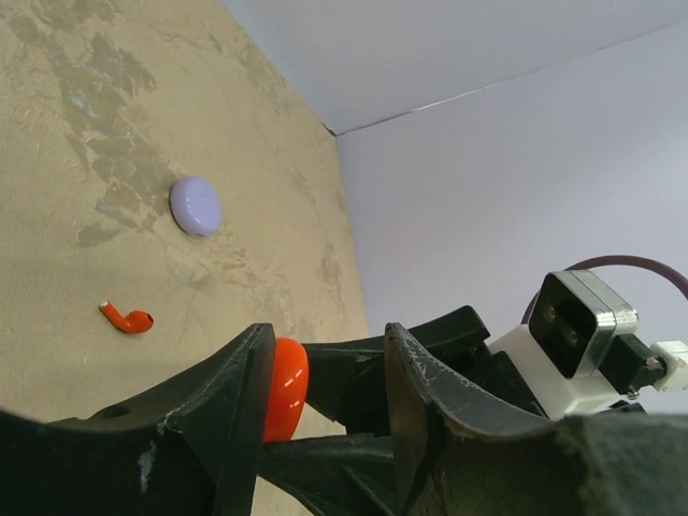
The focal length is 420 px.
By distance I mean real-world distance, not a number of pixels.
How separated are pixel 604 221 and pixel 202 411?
2.591 feet

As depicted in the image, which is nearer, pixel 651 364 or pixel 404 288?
pixel 651 364

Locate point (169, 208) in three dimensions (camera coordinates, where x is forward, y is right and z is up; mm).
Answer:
(327, -142, 42)

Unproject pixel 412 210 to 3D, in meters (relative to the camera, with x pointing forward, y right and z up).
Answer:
(0.815, 0.122, 0.100)

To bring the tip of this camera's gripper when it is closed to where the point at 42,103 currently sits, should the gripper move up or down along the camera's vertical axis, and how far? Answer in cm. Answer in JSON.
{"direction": "up", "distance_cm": 11.7}

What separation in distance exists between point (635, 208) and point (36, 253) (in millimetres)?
809

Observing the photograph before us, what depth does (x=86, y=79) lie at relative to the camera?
276 millimetres

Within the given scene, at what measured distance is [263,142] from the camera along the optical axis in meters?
0.526

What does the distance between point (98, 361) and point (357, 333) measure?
0.503 m

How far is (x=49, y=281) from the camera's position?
222mm

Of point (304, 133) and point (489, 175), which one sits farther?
point (489, 175)

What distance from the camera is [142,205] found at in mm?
300

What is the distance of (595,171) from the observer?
2.379ft

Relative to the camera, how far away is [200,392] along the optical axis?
0.271 ft

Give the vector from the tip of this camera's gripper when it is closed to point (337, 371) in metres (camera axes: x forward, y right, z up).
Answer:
(0.065, 0.002, -0.031)

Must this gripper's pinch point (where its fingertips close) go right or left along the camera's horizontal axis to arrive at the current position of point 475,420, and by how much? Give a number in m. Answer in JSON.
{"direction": "right", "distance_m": 0.029}

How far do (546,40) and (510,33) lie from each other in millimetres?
81

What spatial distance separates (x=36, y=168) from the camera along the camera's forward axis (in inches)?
9.02

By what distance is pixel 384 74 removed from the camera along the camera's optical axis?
72.7 centimetres

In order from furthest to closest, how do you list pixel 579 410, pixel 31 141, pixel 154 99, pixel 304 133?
pixel 304 133, pixel 154 99, pixel 31 141, pixel 579 410

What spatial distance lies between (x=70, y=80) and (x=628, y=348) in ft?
1.141

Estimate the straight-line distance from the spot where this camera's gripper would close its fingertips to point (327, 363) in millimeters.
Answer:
67

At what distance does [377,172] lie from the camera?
2.791 feet

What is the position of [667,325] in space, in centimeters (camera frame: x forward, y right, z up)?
(65.5, 50.3, -10.1)

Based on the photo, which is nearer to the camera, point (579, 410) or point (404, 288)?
point (579, 410)

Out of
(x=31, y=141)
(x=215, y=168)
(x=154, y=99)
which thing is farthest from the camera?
(x=215, y=168)

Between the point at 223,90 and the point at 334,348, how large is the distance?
360mm
